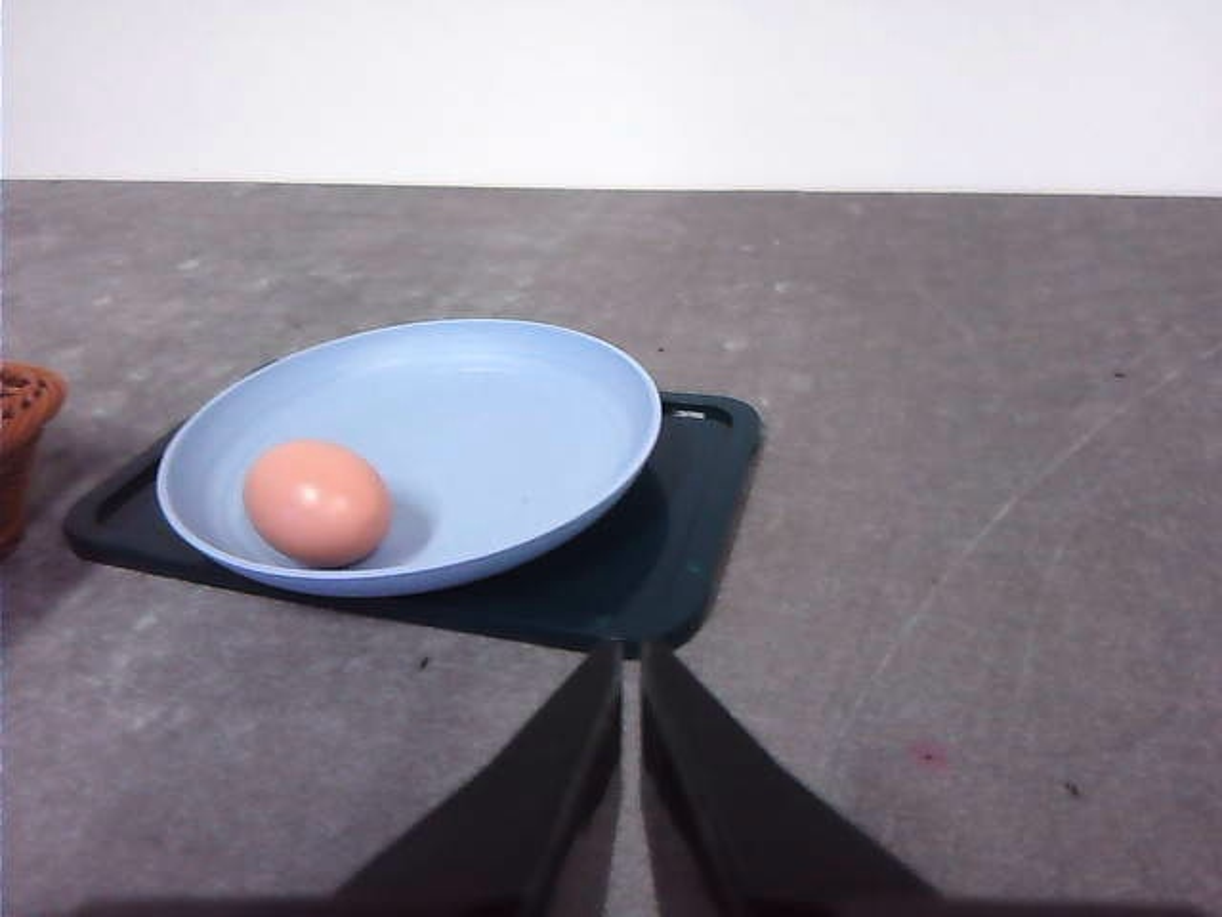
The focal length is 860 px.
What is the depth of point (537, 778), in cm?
8.3
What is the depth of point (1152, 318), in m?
0.47
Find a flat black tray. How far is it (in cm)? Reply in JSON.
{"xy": [650, 575], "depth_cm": 31.2}
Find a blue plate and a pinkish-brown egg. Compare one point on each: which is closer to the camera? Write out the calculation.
Blue plate: at (518, 409), depth: about 40.8 cm
Pinkish-brown egg: at (319, 501), depth: about 29.8 cm
Compare the depths: 29.8 < 40.8
Closer to the camera: pinkish-brown egg
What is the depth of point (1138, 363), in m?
0.43
